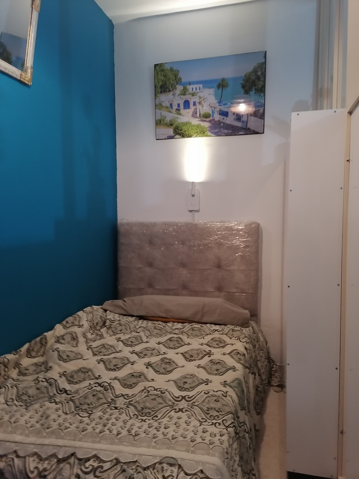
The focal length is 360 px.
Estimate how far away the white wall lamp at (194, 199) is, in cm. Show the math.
Edge pixels: (196, 188), (196, 212)
Physical size ≈ 20.4 cm
Apparent size = 212 - 188 = 24 px
Distance from the camera = focal length * physical size / apparent size = 360 * 20.4 / 24 = 306.0 cm
